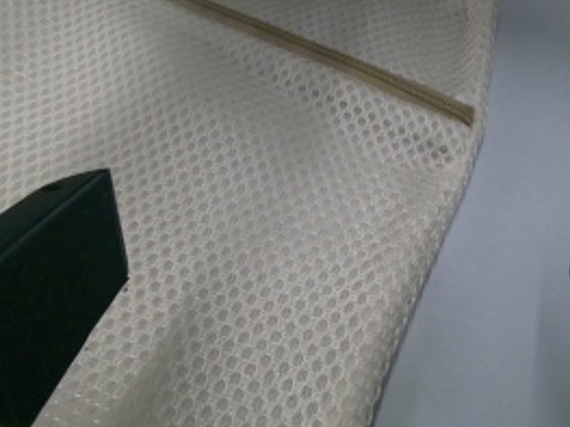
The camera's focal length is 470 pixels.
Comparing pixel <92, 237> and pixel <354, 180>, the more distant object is pixel <354, 180>.
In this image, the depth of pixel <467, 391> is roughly 5in.
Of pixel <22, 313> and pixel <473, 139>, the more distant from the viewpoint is pixel <473, 139>.
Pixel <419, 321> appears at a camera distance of 5in.
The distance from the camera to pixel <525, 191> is 6in.
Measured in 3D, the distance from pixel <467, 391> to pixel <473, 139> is 3in.
